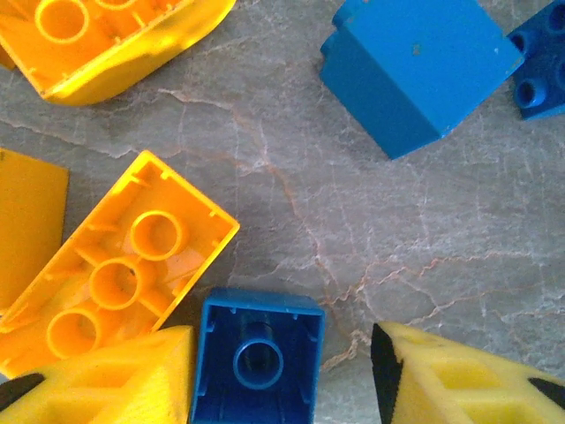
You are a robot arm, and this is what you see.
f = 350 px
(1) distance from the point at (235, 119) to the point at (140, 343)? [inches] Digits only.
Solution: 2.8
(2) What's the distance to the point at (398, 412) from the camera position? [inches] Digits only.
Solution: 2.8
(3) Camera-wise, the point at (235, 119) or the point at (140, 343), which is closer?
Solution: point at (140, 343)
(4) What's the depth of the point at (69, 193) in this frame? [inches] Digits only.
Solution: 4.3
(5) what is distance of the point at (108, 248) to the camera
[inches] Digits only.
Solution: 3.8
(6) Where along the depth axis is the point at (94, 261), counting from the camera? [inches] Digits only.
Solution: 3.5
